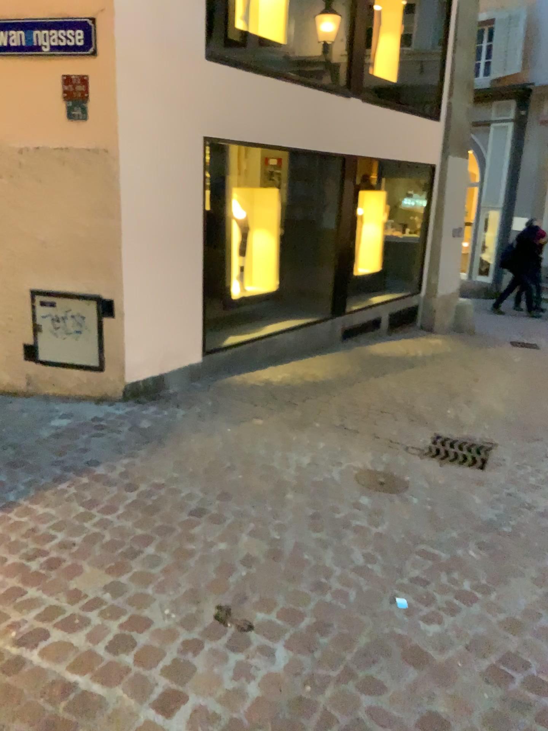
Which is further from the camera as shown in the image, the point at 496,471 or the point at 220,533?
the point at 496,471

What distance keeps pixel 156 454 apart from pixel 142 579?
48.0 inches

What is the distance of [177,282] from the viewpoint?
4.50m

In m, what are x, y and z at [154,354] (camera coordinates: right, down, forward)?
(-0.88, -0.03, 4.53)

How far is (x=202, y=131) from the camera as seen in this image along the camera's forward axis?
174 inches

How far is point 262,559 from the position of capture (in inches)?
98.0

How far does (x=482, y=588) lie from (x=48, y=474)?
214cm

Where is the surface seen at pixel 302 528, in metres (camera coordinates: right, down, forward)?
(0.13, 0.77, 2.76)

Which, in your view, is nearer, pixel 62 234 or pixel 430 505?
pixel 430 505

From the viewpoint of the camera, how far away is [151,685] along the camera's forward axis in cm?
178

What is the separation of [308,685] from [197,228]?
11.1 ft

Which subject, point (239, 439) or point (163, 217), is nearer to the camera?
point (239, 439)

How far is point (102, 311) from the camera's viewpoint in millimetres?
4227

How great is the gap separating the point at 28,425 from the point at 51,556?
1.59 metres

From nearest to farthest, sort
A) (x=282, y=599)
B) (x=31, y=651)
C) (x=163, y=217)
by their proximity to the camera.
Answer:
1. (x=31, y=651)
2. (x=282, y=599)
3. (x=163, y=217)

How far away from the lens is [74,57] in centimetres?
382

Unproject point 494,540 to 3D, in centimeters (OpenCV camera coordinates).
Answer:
(99, 82, 275)

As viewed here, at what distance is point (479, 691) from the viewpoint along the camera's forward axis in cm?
183

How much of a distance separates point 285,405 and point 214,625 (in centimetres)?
250

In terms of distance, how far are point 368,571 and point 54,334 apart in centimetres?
289

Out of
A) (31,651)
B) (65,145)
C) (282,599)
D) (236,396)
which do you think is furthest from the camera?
(236,396)

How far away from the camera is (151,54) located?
3.94 meters

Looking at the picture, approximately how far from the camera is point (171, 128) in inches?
165
